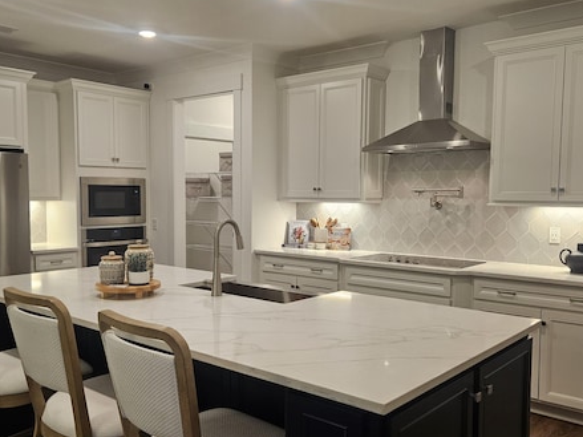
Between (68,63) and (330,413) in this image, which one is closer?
(330,413)

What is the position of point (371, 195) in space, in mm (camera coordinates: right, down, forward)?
(652, -185, 4823)

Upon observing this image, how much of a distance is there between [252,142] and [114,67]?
1.93 meters

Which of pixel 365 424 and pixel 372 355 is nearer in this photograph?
pixel 365 424

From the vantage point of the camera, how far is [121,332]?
172 centimetres

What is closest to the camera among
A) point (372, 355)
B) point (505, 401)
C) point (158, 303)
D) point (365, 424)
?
point (365, 424)

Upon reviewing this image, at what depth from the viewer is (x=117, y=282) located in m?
2.73

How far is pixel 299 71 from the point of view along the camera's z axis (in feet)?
17.9

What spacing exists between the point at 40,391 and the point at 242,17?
2936mm

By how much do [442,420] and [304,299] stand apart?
1.12 m

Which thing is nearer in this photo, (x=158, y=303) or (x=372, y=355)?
(x=372, y=355)

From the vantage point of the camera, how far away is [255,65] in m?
5.04

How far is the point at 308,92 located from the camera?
505 cm

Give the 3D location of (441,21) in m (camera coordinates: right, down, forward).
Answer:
(1.09, -1.43, 4.32)

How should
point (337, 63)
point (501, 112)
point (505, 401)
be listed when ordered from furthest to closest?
point (337, 63), point (501, 112), point (505, 401)

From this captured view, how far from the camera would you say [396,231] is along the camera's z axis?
4.89m

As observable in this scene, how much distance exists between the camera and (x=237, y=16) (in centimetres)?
416

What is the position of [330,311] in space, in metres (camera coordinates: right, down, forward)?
(0.16, 0.38, 2.40)

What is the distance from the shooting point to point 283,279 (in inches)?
195

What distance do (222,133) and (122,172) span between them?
1644mm

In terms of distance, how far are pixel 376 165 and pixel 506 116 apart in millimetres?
1192

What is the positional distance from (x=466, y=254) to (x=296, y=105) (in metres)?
1.92

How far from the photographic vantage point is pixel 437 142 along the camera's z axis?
163 inches
